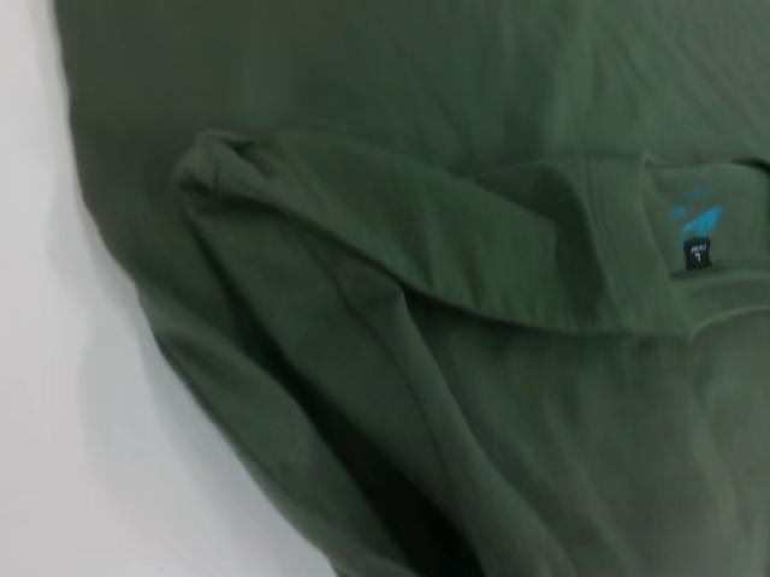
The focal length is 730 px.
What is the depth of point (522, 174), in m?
0.316
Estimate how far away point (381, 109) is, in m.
0.295
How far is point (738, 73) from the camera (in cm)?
42.7
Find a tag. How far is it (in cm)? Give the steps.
Position in the image: (696, 247)
Edges: (696, 238), (700, 268)
Apparent span = √((700 − 696)² + (268 − 238)²) = 30 px
Actual span ≈ 1.5 cm
Distance = focal length × actual span / apparent span = 730 × 1.5 / 30 = 36.5 cm
